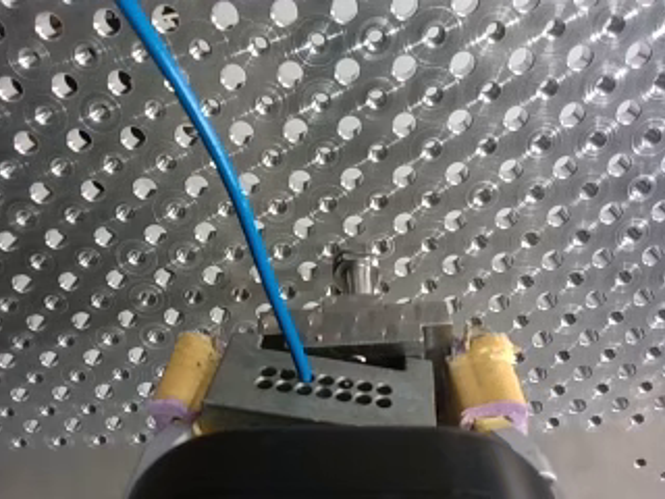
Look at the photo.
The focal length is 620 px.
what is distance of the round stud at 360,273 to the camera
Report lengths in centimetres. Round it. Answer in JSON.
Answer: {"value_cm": 26}
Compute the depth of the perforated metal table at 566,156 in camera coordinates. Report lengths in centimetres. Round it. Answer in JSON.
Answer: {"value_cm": 24}
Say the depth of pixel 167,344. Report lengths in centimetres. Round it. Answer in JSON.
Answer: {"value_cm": 29}
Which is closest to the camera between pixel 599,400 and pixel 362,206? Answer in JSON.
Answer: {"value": "pixel 362,206"}
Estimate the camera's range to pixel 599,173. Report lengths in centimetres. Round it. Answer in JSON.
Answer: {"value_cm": 25}
